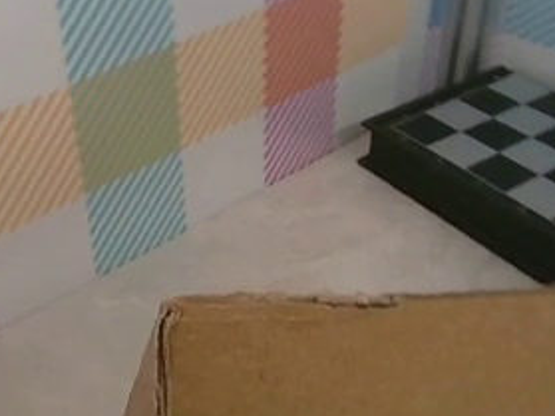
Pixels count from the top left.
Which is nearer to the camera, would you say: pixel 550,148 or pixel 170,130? pixel 170,130
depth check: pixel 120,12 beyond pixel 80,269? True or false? False
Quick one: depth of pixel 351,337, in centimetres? 11.9
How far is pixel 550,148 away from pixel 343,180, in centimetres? 16.7
